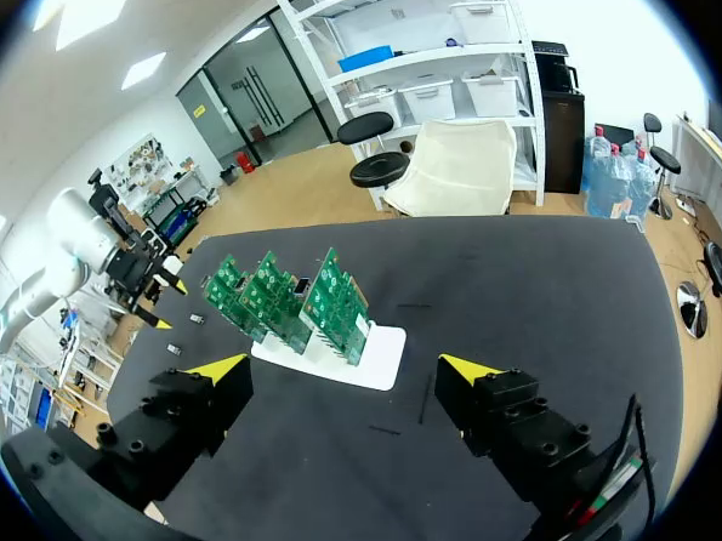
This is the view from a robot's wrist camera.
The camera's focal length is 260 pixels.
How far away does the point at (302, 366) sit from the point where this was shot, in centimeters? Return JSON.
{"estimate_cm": 31.2}
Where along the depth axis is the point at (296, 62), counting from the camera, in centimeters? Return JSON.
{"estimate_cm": 246.1}
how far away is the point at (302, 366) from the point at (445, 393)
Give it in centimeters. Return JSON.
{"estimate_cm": 25.4}
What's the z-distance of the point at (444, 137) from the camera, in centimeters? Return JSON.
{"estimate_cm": 105.8}
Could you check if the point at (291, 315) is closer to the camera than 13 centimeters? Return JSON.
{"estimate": false}
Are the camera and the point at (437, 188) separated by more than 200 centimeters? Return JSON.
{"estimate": false}
